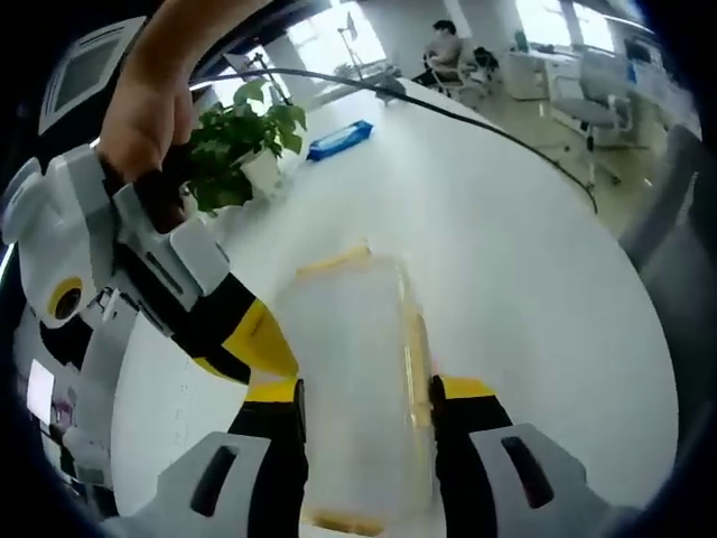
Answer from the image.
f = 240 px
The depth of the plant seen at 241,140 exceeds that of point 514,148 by 8 centimetres.
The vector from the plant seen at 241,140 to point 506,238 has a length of 49 centimetres.
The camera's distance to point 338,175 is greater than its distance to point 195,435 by 25 centimetres.
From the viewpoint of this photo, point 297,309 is 27 centimetres away.
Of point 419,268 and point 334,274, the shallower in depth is point 419,268.
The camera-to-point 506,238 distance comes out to 22 centimetres.
